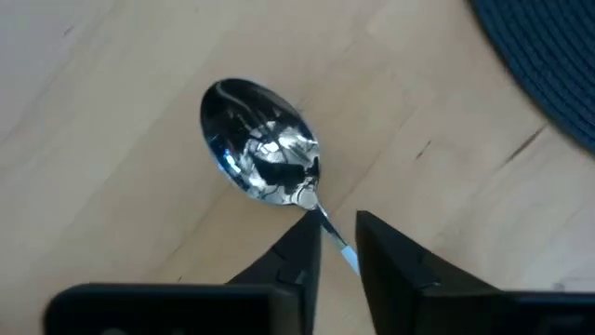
Q1. right shift needed to reach the metal spoon located at <260, 153>?
A: No
B: Yes
A1. A

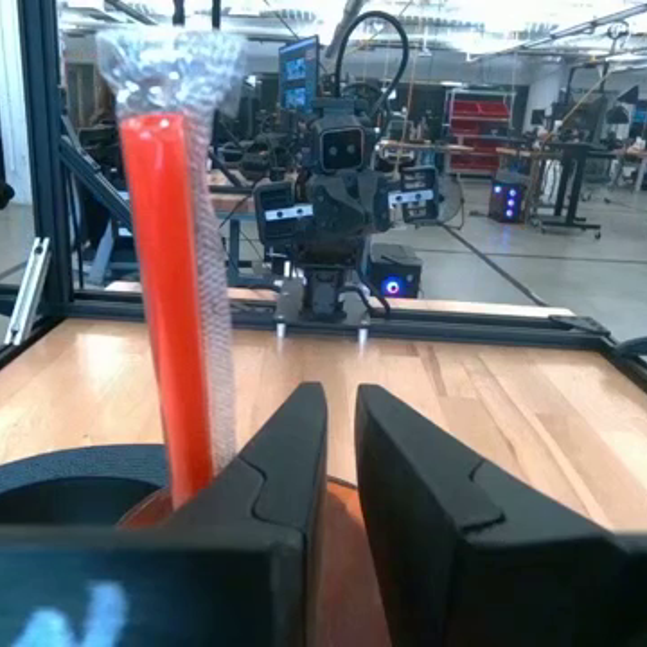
Q2. right shift needed to reach the red-handled utensil located at <168, 270>?
A: Yes
B: No
A2. B

